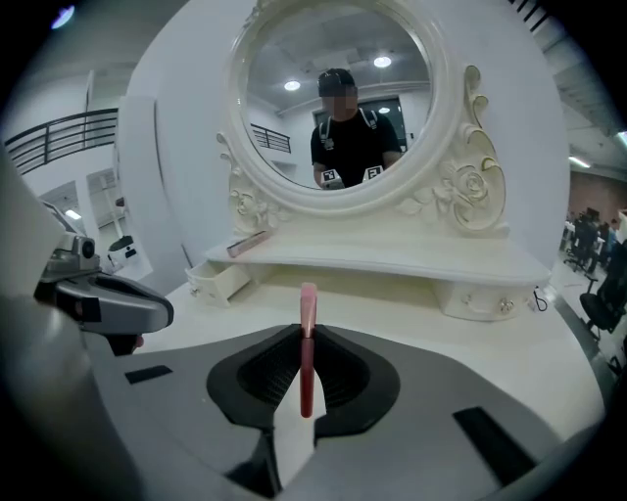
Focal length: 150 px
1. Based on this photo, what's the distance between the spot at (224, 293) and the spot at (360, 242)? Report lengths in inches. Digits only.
11.7
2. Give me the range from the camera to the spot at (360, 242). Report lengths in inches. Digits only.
10.8
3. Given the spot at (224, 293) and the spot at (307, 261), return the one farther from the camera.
spot at (224, 293)
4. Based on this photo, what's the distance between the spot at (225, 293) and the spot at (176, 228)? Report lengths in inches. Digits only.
34.0
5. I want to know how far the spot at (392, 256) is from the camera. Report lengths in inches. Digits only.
7.9
